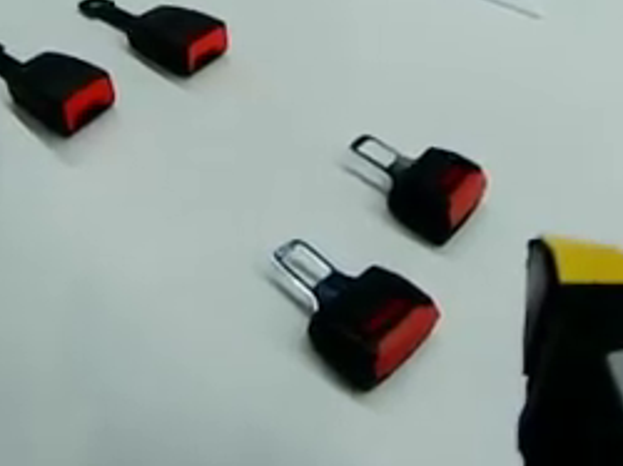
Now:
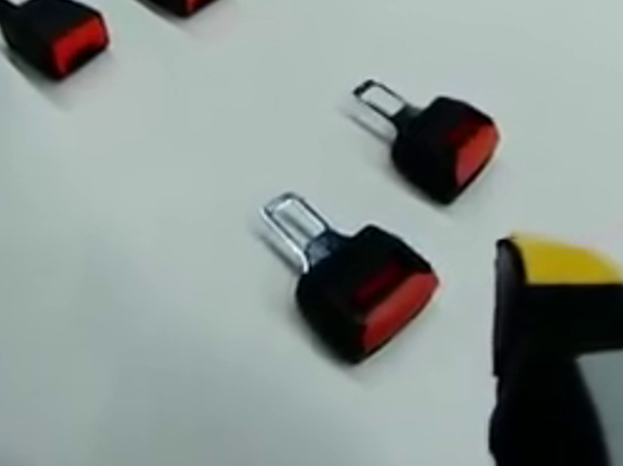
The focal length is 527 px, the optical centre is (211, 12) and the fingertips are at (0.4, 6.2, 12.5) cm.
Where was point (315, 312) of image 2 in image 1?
[327, 346]
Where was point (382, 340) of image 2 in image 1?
[391, 368]
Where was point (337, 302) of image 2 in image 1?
[350, 335]
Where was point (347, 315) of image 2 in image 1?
[360, 345]
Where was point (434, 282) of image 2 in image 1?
[436, 315]
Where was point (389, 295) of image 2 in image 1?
[396, 327]
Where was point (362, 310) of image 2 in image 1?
[373, 340]
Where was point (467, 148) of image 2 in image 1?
[458, 193]
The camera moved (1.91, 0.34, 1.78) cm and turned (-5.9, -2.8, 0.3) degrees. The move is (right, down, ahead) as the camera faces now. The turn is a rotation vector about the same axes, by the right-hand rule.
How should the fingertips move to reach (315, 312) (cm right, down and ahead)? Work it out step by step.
Match in image 1: (327, 346)
Lens distortion: too large to triangulate
Depth by eye: about 19.1 cm
Right of the camera: about 4.3 cm
Down from the camera: about 12.5 cm
From the fingertips = (right, down, depth) - fingertips = (4.3, 12.5, 19.1) - (0.4, 6.2, 12.5) = (3.9, 6.3, 6.6) cm
If I closed now, would that point be between the fingertips? no
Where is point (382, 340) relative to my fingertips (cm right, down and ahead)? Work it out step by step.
Match in image 1: (391, 368)
Lens distortion: too large to triangulate
Depth by eye: about 17.5 cm
Right of the camera: about 6.9 cm
Down from the camera: about 13.3 cm
From the fingertips = (right, down, depth) - fingertips = (6.9, 13.3, 17.5) - (0.4, 6.2, 12.5) = (6.5, 7.1, 5.0) cm
If I closed now, would that point be between the fingertips? no
